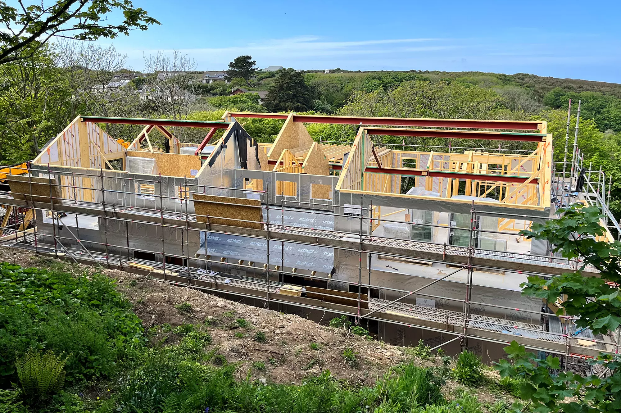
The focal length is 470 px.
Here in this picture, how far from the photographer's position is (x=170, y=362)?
6.25 metres

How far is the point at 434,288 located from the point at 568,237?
8454 mm

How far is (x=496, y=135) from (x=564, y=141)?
2581 cm

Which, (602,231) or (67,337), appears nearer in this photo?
(602,231)

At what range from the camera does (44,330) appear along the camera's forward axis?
6191 millimetres

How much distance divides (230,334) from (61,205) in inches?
354

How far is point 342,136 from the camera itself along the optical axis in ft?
133

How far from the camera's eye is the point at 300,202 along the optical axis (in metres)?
16.6

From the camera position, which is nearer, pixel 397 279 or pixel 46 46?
pixel 397 279

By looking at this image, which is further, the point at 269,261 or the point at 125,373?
the point at 269,261

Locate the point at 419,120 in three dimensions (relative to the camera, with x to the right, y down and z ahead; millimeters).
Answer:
(3852, -3070, 16797)

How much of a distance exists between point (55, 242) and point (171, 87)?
91.0 ft

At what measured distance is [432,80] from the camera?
65188mm

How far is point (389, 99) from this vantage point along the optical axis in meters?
39.6

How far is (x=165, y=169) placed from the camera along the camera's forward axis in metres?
19.6

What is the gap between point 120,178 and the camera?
596 inches

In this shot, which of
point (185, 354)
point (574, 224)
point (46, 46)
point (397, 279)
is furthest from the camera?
point (46, 46)

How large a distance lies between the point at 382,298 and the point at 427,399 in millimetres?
6621

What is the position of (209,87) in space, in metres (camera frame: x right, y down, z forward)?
(-16.22, -19.10, 75.69)

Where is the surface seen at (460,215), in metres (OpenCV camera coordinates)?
(4.12, 0.26, 12.95)

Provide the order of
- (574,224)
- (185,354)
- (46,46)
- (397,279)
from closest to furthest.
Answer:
(574,224) → (185,354) → (397,279) → (46,46)

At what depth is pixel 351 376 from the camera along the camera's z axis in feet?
24.4

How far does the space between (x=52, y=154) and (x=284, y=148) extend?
879 cm
